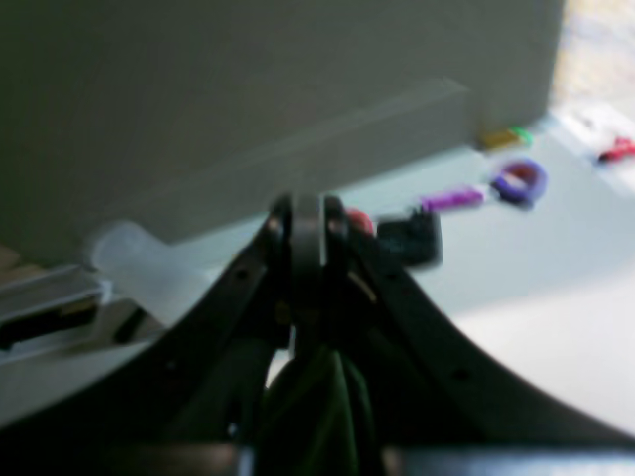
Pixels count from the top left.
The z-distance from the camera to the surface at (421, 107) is 0.412 m.
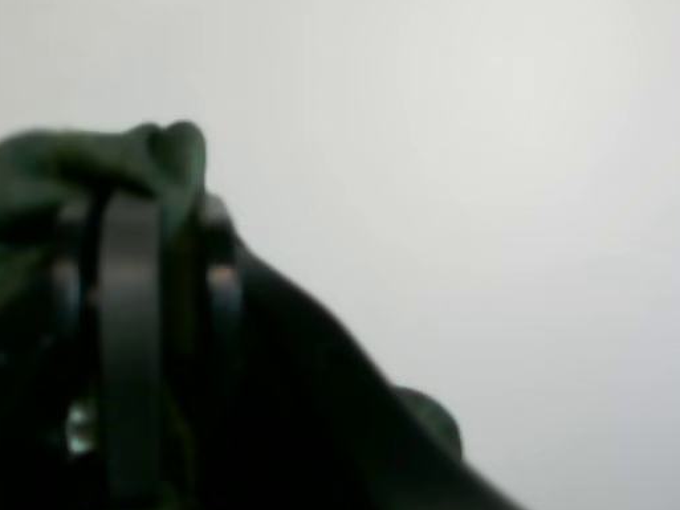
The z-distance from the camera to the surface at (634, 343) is 0.206 m.
